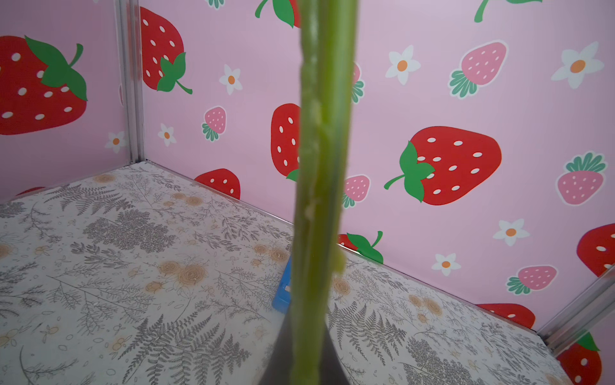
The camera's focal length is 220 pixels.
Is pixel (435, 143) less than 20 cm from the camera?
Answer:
Nope
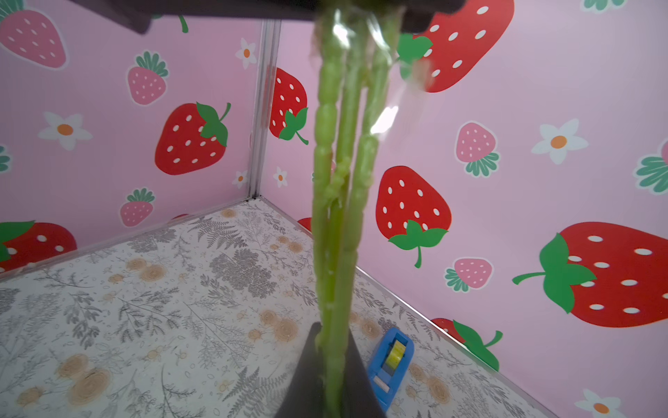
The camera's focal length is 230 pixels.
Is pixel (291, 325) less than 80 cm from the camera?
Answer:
Yep
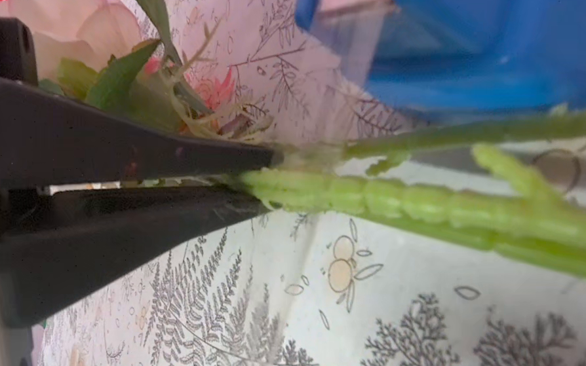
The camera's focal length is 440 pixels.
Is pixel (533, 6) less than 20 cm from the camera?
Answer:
Yep
